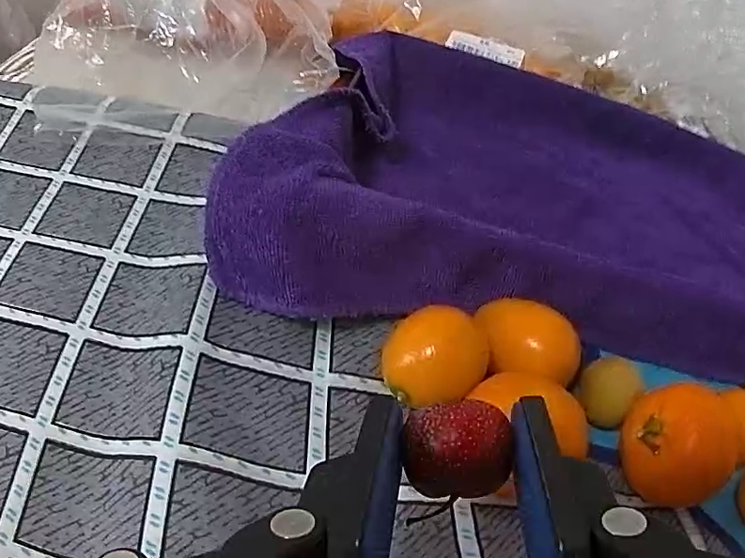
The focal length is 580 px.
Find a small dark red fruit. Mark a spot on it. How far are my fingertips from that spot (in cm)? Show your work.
Where the fingertips would meet: pixel (453, 415), depth ≈ 13.1 cm
Small dark red fruit: pixel (457, 446), depth ≈ 10.6 cm
Forward = object depth − fingertip depth = 10.6 − 13.1 = -2.5 cm
Right of the fingertips ≈ 0.1 cm
Down from the fingertips ≈ 0.0 cm
Straight-line distance = √(forward² + right² + down²) = √((-2.5)² + 0.1² + 0.0²) = 2.5 cm
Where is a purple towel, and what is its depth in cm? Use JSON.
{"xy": [540, 197], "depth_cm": 30.0}
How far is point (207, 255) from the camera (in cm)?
18.5
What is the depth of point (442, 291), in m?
0.21
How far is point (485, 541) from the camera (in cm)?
14.8
